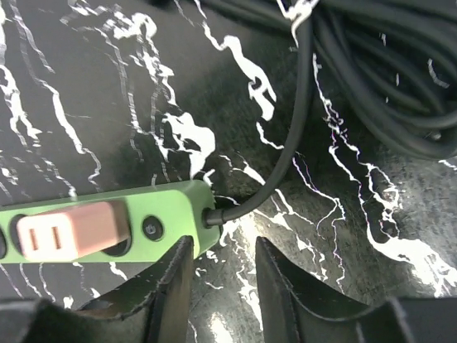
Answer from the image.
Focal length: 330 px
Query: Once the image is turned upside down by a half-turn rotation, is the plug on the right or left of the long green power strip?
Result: Right
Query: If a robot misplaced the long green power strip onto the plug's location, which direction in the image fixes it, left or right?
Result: Right
